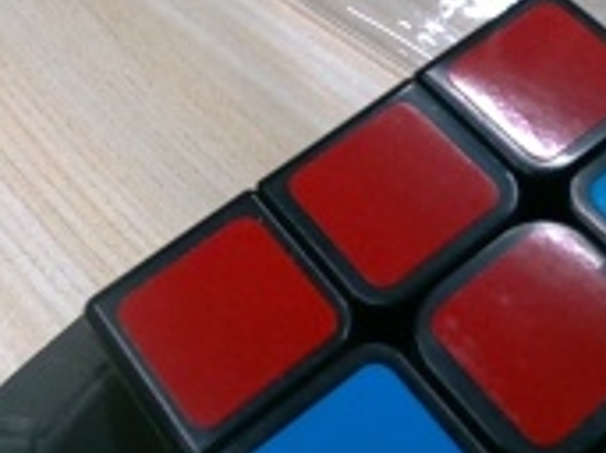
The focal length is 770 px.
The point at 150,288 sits 0.06 meters from the camera.
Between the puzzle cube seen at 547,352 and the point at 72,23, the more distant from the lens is the point at 72,23.
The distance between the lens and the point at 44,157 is 0.16 meters.
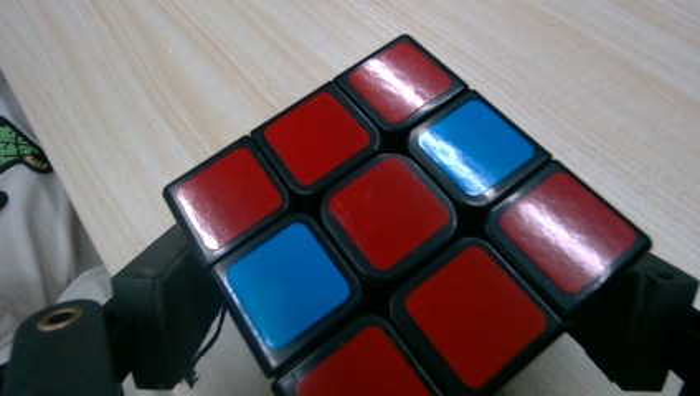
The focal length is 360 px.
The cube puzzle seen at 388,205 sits 0.06 meters from the camera.
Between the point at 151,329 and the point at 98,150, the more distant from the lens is the point at 98,150.
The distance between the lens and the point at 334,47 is 0.15 meters.
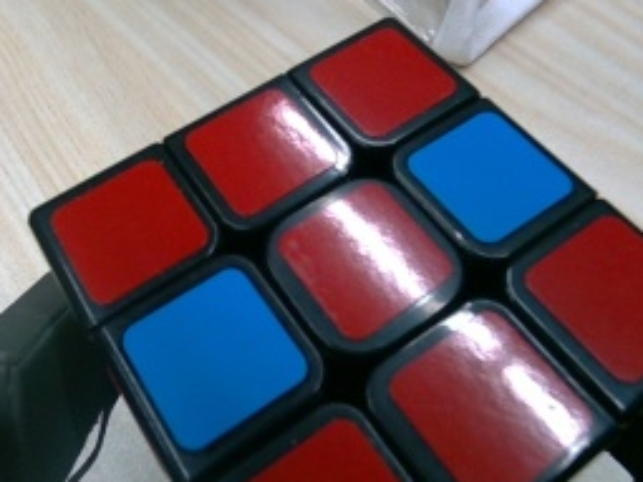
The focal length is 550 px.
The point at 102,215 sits 0.07 meters from the camera.
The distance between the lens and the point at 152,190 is 0.07 meters.
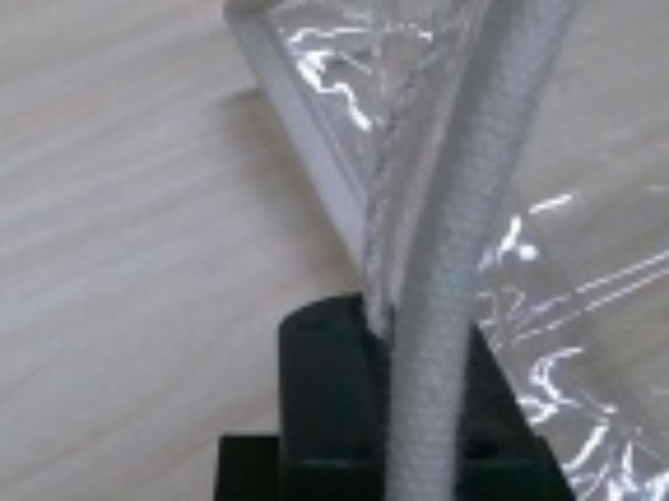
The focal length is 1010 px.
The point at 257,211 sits 0.26 meters from the camera.
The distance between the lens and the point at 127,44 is 0.27 meters.
